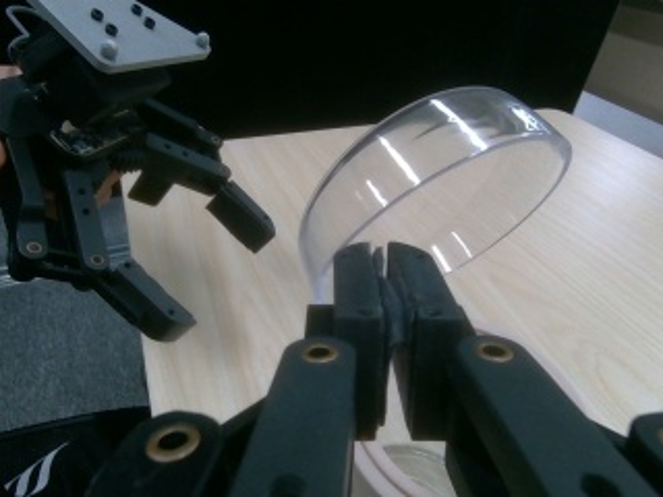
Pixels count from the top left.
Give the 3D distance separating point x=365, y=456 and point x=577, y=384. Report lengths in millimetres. Approximately 194 mm.
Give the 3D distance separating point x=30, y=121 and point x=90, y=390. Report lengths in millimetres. Approximately 894 mm.
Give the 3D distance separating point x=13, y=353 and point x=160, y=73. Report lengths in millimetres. Approximately 1050 mm.
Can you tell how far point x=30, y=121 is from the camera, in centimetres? About 18.7 cm.
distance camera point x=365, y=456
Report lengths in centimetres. Close to 12.3 cm.
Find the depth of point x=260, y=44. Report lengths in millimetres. 873 mm.
